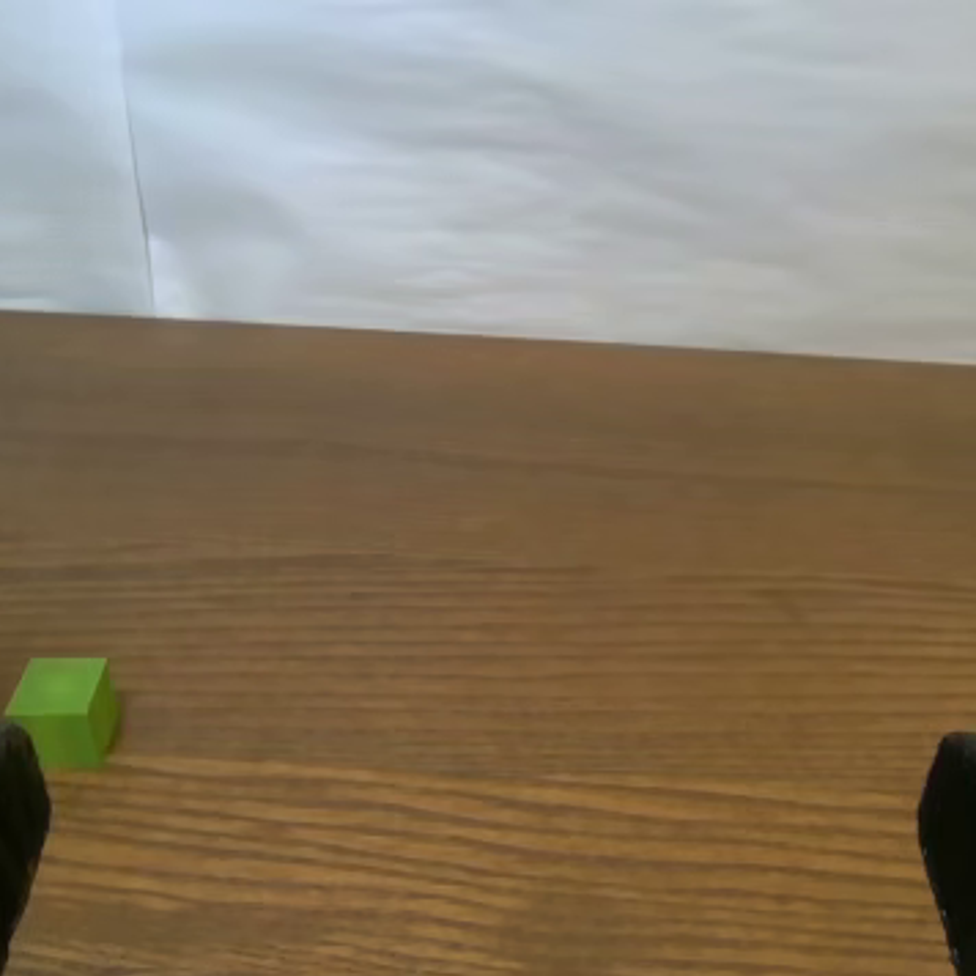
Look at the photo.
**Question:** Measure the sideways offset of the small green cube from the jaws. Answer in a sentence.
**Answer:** The TCP must translate sideways to align with the small green cube, by 13.6 centimeters left.

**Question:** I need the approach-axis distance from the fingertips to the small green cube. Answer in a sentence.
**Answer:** Projected onto the approach axis, the distance from the fingertips to the small green cube comes to 14.6 centimeters.

